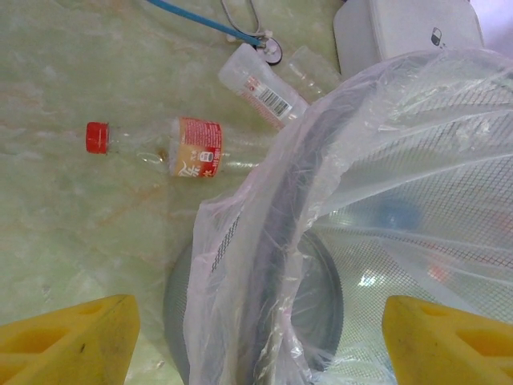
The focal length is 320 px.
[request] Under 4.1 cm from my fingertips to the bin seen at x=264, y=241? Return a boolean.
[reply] true
